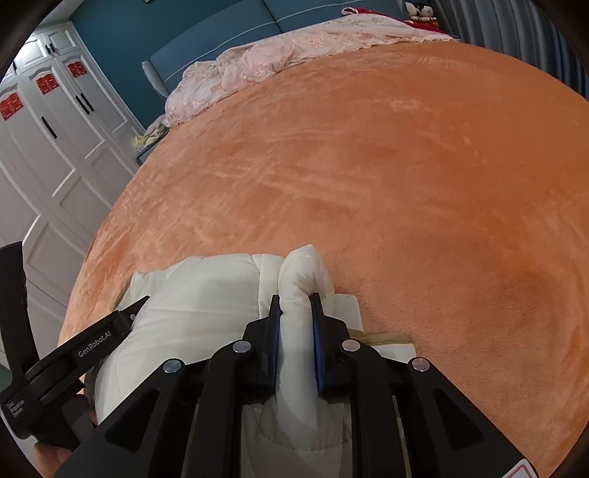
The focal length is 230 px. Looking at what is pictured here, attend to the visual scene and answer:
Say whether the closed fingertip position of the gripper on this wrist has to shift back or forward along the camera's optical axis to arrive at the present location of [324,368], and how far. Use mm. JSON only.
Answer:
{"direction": "back", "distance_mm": 59}

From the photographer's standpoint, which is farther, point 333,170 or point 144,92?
point 144,92

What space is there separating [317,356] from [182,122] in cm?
136.4

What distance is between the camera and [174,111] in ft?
3.354

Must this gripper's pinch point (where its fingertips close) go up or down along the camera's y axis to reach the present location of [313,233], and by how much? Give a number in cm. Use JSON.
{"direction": "up", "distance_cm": 4.7}

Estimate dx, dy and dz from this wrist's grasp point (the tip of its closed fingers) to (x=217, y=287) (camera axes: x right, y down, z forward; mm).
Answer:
(-51, -11, 8)

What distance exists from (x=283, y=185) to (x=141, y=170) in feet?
2.699

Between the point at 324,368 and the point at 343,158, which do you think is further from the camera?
the point at 343,158

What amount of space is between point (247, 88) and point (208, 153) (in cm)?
71.2

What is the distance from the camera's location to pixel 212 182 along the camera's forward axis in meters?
0.330

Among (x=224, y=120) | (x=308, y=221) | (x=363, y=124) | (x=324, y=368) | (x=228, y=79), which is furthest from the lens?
(x=228, y=79)

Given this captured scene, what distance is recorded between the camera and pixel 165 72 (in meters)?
1.066

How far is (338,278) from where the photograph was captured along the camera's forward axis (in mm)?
144

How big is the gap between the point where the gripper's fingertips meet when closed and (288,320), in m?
0.030

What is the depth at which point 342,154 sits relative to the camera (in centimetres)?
23.2

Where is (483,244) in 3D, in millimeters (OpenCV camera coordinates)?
(123, -2, 113)

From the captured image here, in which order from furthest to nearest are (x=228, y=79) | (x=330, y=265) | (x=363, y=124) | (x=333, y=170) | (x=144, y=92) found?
(x=144, y=92)
(x=228, y=79)
(x=363, y=124)
(x=333, y=170)
(x=330, y=265)

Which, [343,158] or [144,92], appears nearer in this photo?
[343,158]

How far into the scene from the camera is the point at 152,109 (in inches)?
54.97

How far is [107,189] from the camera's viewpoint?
43.70 inches

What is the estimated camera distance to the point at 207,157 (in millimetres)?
422

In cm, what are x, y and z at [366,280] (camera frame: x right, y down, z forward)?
(4.3, 2.0, 13.5)

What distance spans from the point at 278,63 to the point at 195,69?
0.596 meters

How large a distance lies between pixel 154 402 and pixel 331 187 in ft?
0.661

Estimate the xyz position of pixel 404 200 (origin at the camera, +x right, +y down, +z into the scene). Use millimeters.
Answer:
(84, -36, 160)

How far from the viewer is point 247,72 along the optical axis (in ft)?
2.859

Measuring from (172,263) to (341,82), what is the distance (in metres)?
0.503
